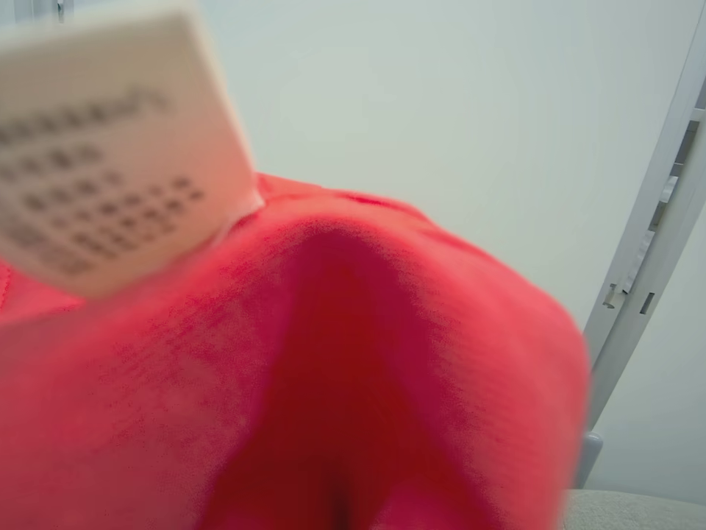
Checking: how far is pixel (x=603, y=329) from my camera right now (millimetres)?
Roughly 554 millimeters from the viewpoint.
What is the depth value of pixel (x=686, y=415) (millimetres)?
Somewhere near 556 millimeters.
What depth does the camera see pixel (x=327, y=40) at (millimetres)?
The camera is 510 millimeters from pixel (x=327, y=40).
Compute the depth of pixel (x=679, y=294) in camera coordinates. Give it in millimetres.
Its depth is about 521 millimeters.
